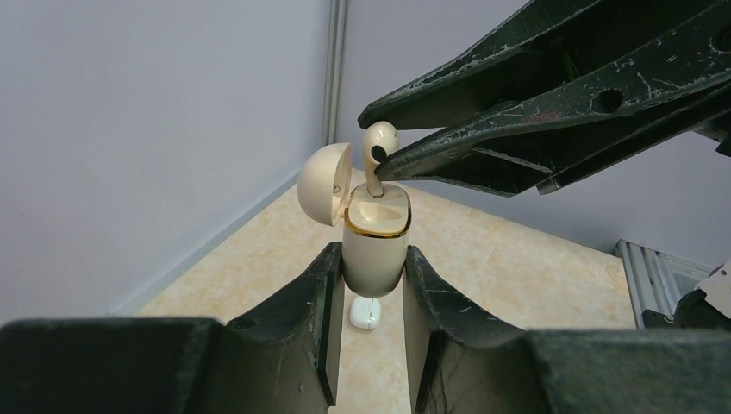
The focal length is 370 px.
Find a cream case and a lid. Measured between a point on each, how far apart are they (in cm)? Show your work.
Cream case: pixel (371, 207), depth ≈ 12.6 cm
Lid: pixel (323, 183), depth ≈ 11.6 cm
Gap across the image ≈ 1.7 cm
Depth gap = 12.6 − 11.6 = 1.0 cm
Total distance = √(gap across the image² + depth gap²) = √(1.7² + 1.0²) = 2.0 cm
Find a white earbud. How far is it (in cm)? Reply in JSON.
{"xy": [382, 134], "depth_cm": 13.6}
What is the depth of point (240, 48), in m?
0.601
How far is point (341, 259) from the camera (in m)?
0.127
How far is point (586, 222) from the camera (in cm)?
83.8
